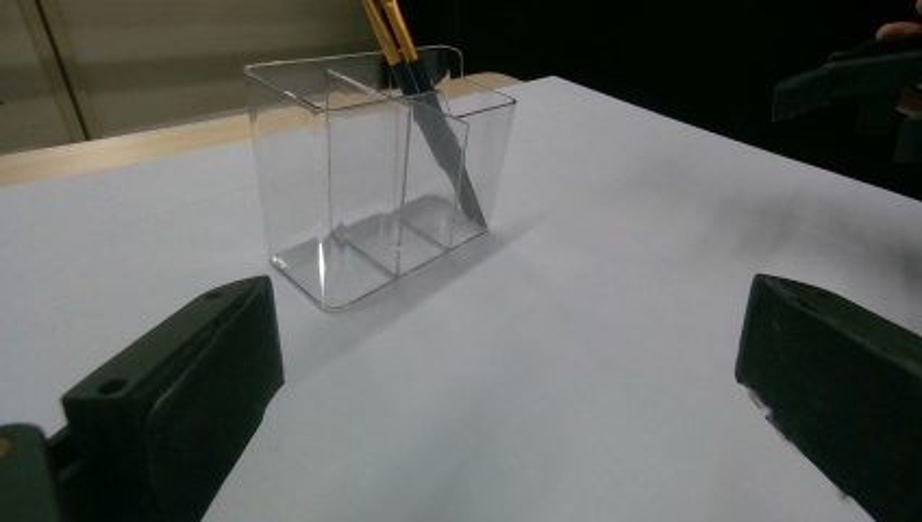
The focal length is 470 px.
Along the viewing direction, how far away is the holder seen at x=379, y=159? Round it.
20 centimetres

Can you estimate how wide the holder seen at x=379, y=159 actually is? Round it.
13 centimetres

